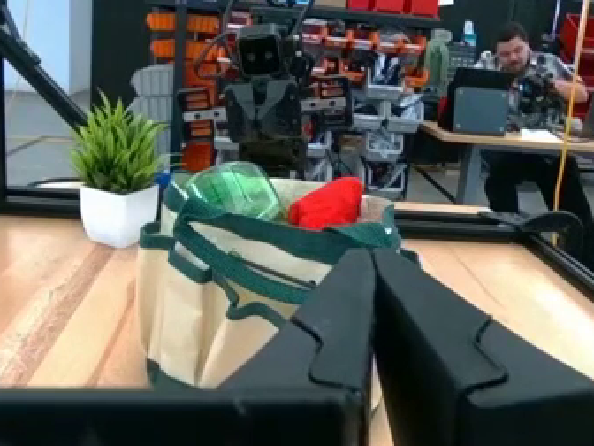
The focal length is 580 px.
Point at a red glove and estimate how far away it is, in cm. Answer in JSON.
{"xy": [327, 207], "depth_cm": 41.6}
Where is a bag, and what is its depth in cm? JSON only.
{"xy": [232, 268], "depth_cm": 35.3}
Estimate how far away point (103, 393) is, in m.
0.036
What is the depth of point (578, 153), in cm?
235.5
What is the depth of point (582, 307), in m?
0.618
